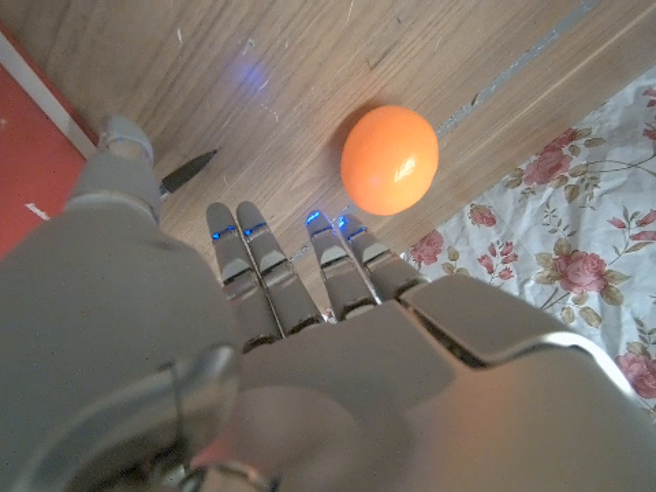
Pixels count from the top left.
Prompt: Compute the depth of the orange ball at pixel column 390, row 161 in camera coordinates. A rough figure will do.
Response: Approx. 22 centimetres.

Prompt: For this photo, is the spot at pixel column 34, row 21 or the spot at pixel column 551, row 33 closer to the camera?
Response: The spot at pixel column 34, row 21.

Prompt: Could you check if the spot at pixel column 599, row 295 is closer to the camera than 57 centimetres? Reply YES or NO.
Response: YES.

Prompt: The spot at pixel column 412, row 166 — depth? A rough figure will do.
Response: Approx. 22 centimetres.

